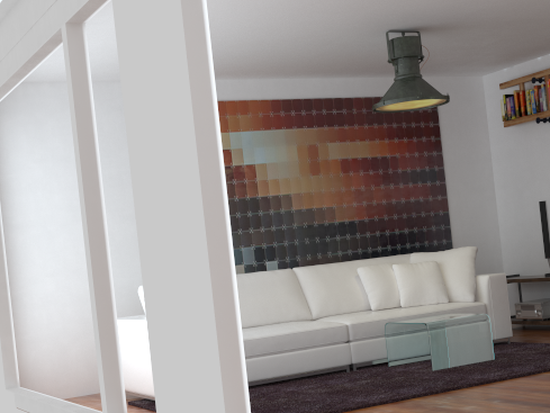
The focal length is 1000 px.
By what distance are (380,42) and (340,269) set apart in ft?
6.11

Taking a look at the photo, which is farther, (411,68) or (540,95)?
(540,95)

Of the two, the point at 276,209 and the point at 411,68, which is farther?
the point at 276,209

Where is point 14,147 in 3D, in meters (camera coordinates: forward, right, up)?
(7.85, -2.03, 0.45)

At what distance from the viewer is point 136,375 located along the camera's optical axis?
7.02 metres

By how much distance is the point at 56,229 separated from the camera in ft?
26.1

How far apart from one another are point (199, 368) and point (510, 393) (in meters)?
2.44

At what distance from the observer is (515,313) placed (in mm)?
9783

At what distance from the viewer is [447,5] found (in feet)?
22.4

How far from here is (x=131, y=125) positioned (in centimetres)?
447

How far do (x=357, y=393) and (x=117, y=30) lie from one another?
9.43ft

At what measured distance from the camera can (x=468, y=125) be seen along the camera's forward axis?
32.4 feet

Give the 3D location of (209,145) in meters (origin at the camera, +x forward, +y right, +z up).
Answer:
(3.85, -0.25, 0.23)

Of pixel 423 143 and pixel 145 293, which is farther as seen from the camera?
pixel 423 143

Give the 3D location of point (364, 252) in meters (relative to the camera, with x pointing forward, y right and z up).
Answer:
(9.18, 0.83, -0.43)

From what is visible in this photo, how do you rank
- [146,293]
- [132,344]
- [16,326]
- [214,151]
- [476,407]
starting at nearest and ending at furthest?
[214,151]
[146,293]
[476,407]
[132,344]
[16,326]

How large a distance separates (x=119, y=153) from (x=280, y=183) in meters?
1.48

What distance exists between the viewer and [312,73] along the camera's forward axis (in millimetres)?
8870

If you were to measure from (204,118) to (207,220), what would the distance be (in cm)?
39

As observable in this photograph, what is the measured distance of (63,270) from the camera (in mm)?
7934

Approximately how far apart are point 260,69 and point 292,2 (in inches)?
82.6

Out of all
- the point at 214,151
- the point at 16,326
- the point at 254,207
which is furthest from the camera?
the point at 254,207

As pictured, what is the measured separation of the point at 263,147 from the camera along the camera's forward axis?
8.81 m
